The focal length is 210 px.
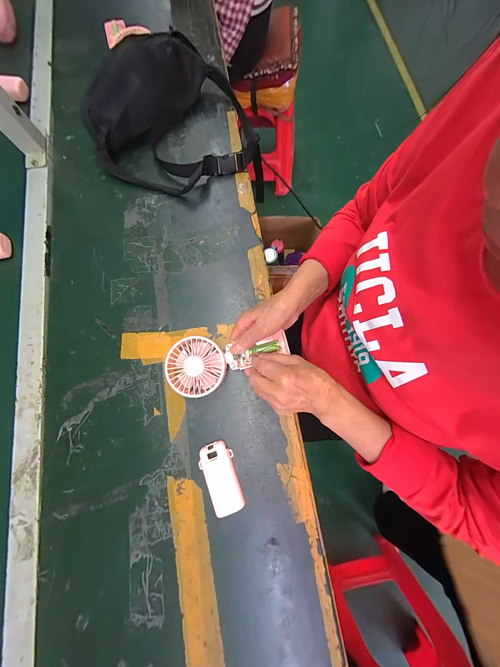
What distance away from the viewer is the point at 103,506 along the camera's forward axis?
314 millimetres

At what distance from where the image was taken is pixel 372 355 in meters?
0.234

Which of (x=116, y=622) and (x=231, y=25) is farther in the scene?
(x=231, y=25)

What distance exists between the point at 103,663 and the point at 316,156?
1.835m

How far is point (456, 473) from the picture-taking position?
23.7 centimetres

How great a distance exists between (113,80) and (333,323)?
0.581 metres

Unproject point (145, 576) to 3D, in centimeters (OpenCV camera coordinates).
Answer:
(-14.4, 33.6, 29.5)

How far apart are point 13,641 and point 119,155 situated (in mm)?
769

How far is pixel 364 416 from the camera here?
0.263 metres

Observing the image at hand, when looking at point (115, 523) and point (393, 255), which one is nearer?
point (393, 255)

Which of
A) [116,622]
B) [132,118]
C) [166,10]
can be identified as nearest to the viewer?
[116,622]

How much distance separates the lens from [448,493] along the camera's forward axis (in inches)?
9.04

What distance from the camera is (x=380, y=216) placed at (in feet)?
0.804

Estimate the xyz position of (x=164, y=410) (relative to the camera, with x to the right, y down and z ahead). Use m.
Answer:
(-0.137, 0.124, 0.341)

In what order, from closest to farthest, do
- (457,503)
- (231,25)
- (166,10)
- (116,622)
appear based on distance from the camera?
(457,503) → (116,622) → (166,10) → (231,25)

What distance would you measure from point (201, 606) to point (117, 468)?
0.213m

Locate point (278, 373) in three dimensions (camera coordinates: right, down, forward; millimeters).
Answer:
(35, 50, 262)

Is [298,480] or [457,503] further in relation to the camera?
[298,480]

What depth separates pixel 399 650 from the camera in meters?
0.739

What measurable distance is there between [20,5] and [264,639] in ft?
4.664

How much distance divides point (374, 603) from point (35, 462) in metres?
1.262

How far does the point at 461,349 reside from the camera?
0.561 ft

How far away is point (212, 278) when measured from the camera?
383 millimetres
